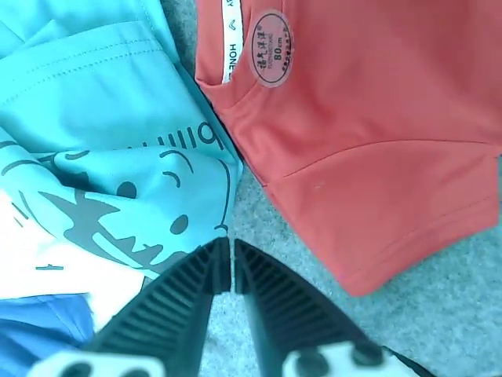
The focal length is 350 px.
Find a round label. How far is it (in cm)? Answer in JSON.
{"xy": [272, 38], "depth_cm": 18.0}
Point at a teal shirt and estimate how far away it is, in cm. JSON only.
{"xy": [119, 159], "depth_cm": 16.4}
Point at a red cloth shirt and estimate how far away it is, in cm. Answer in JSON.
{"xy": [370, 141], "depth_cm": 20.4}
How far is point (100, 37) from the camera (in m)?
0.18
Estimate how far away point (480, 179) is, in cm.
20.4
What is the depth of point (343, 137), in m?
0.20
